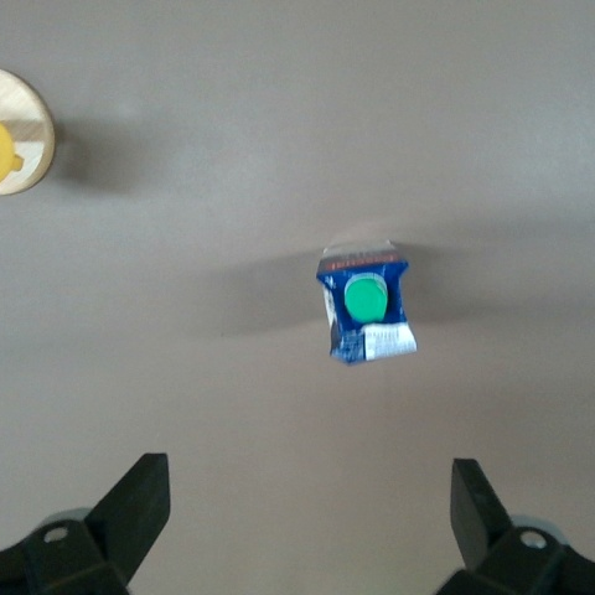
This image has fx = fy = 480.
in-hand camera vertical offset from the gripper's centerline to the green cap at (366, 291) (inches; count up as positive) ... 2.1
jaw tips to the green cap at (366, 291) forward along the gripper's pointing direction (inches) ... 7.5
the green cap at (366, 291) L/R of the gripper ... right
